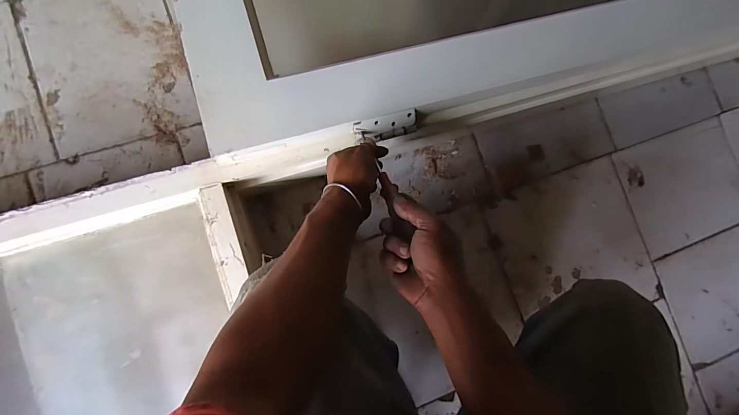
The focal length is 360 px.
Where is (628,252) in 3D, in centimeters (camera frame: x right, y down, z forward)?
(54.0, 9.4, 75.6)

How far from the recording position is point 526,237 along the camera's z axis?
2.397 ft

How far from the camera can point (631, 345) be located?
38.1 cm

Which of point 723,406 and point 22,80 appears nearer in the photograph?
point 22,80

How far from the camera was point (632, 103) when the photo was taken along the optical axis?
776 millimetres

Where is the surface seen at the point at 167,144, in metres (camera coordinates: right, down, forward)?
(-0.359, -0.113, 0.644)

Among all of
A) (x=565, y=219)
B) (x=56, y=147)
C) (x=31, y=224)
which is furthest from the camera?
(x=565, y=219)

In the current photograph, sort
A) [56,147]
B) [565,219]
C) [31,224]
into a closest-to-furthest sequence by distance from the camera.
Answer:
[31,224]
[56,147]
[565,219]

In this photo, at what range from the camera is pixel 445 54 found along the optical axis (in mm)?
610

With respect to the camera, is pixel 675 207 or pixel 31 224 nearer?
pixel 31 224

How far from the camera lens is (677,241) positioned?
2.502 feet

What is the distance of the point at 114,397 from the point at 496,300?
63.3cm

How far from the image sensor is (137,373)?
0.51 metres

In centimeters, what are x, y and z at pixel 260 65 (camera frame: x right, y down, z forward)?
(-15.8, -20.6, 52.6)

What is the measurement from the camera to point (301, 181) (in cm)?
65.0

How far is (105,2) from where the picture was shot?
0.65 m

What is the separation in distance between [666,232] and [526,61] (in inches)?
18.85

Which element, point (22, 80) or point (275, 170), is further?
point (22, 80)

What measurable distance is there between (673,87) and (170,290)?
108.3cm

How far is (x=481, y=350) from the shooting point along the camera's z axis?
358 millimetres

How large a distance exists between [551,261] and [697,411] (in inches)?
17.24

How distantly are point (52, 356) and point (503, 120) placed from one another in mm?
833

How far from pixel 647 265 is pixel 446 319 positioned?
633 millimetres
